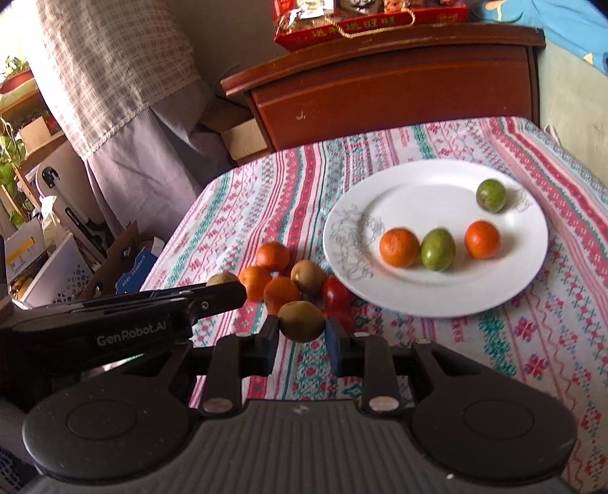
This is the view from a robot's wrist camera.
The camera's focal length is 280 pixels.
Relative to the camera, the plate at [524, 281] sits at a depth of 5.8 inches.
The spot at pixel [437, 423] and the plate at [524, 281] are 6.3 inches apart.
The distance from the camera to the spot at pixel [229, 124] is 25.0 inches.
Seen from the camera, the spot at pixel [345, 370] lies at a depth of 3.7 inches.
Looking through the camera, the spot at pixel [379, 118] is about 14.4 inches away.
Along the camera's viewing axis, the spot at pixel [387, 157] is 13.5 inches out.
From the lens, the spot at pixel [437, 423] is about 1.8 inches away.
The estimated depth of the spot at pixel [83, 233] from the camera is 25.0 inches.
